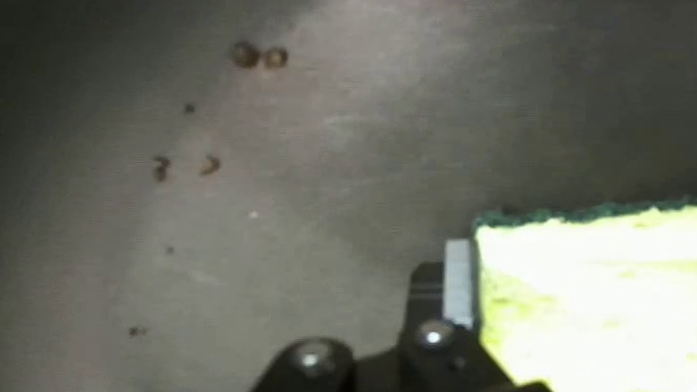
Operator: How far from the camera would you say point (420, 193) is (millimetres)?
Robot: Around 170 millimetres
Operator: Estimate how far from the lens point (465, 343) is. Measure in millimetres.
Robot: Around 121 millimetres
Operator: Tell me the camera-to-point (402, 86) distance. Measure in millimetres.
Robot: Around 161 millimetres
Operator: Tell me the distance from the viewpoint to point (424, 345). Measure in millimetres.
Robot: Around 121 millimetres
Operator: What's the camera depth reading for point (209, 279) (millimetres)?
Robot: Around 189 millimetres
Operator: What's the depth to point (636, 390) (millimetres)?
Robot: Around 151 millimetres
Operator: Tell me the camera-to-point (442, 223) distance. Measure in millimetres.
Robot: Around 172 millimetres
